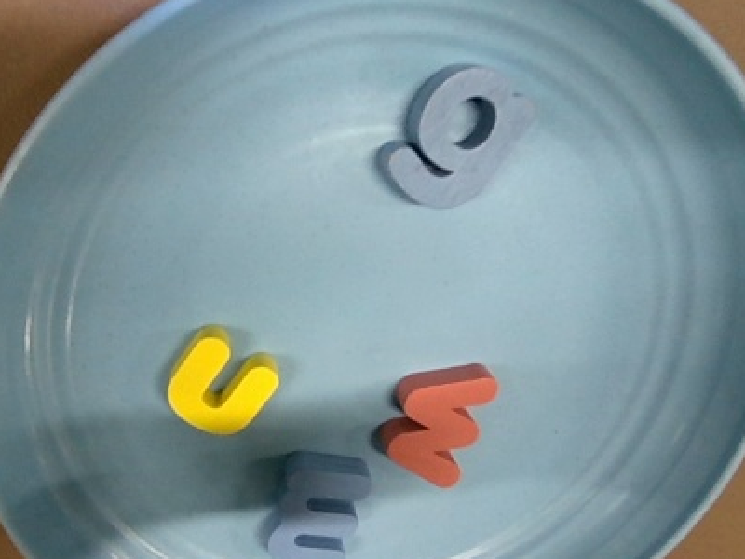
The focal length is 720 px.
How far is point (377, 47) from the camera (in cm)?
15.5
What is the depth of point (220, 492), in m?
0.200
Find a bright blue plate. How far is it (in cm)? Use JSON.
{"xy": [64, 269], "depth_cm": 16.3}
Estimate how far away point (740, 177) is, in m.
0.163
